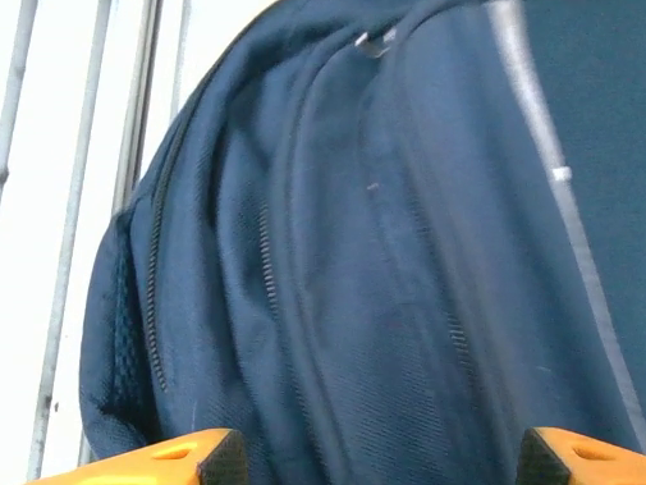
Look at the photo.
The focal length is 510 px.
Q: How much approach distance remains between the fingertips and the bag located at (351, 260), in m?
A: approx. 0.061 meters
